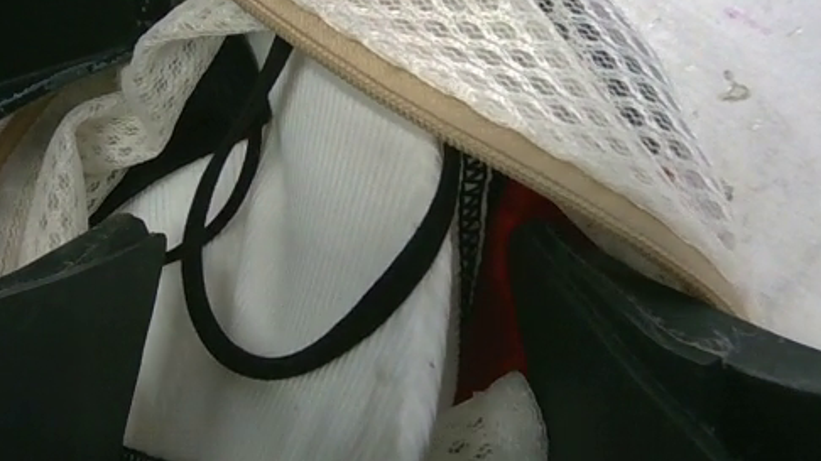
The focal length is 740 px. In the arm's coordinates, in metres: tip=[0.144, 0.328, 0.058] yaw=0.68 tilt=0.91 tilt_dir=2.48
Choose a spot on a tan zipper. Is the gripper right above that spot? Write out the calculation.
Tan zipper: pixel (407, 97)
Going straight down, the gripper lands at: (331, 232)
Error right in the image ≈ 0.022 m
Error up in the image ≈ 0.024 m
Image right, in the arm's axes = (cos(yaw), sin(yaw)) = (cos(0.68), sin(0.68)) = (0.778, 0.629)
Image up, in the arm's axes = (-sin(yaw), cos(yaw)) = (-0.629, 0.778)
Move = error right × image right + error up × image up = 0.022 × (0.778, 0.629) + 0.024 × (-0.629, 0.778) = (0.002, 0.033) m
Target = tip + move = (0.144, 0.328) + (0.002, 0.033) = (0.146, 0.361) m
Length of the move = √(0.002² + 0.033²) = 0.033 m
Lined up (within 0.02 m)? 0.033 ≥ 0.02, so no
